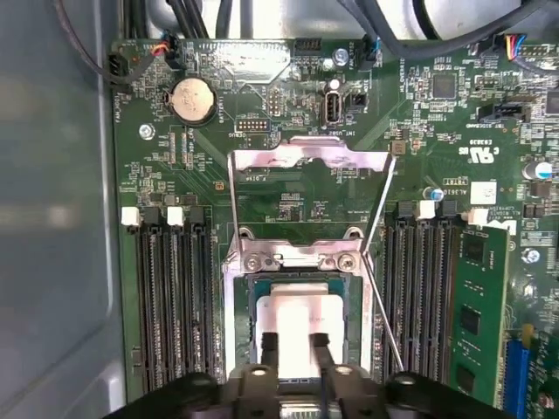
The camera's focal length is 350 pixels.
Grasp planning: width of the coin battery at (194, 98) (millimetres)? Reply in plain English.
To grasp the coin battery at (194, 98), the gripper must open about 23 millimetres.
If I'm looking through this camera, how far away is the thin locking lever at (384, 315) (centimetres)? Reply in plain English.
Along the camera's viewing axis, the thin locking lever at (384, 315) is 17.8 centimetres out.
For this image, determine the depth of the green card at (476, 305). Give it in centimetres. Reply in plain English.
The camera sees the green card at (476, 305) at a depth of 15.8 centimetres.
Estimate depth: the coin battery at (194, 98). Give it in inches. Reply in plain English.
The coin battery at (194, 98) is at a depth of 6.4 inches.
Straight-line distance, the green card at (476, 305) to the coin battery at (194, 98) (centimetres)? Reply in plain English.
The green card at (476, 305) and the coin battery at (194, 98) are 16.3 centimetres apart.
